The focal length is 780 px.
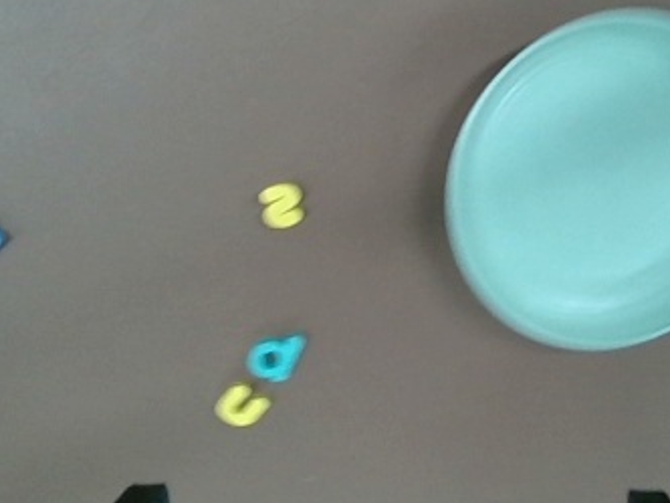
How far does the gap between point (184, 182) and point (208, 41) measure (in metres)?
0.079

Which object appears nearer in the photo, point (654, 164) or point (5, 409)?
point (654, 164)

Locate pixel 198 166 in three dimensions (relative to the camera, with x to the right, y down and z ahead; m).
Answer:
(-0.074, -0.047, 0.448)

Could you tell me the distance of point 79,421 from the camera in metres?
0.500

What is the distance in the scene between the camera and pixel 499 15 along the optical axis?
420mm

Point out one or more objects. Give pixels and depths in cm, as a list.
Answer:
- green plate (616,180): 44.8 cm

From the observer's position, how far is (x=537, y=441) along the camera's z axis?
1.679 feet

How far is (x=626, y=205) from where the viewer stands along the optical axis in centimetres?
45.3

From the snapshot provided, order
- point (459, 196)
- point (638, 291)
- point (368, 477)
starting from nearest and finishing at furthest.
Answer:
point (459, 196) < point (638, 291) < point (368, 477)

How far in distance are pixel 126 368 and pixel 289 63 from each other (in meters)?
0.206

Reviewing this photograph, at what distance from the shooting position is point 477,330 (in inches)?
19.05

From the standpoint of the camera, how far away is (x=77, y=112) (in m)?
0.438

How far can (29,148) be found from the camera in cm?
44.5

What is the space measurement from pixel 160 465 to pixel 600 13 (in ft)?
1.249

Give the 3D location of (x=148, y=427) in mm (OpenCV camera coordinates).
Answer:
(-111, 107, 503)

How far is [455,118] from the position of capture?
43.9 cm

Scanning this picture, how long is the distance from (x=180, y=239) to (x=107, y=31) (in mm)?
118

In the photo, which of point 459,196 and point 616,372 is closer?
point 459,196
